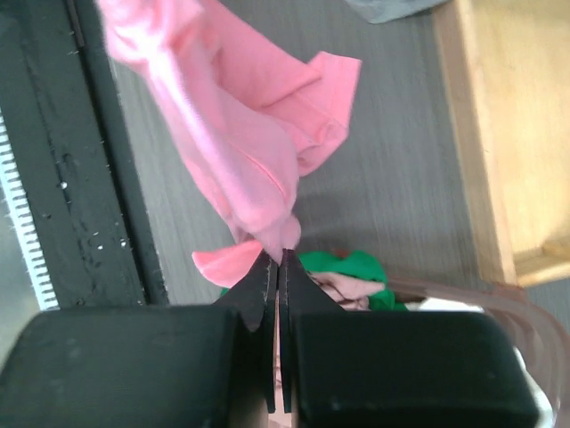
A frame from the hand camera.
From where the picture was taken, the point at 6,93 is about 406 millimeters away.
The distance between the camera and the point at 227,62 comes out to 416 millimeters.
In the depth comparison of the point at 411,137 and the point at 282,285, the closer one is the point at 282,285.
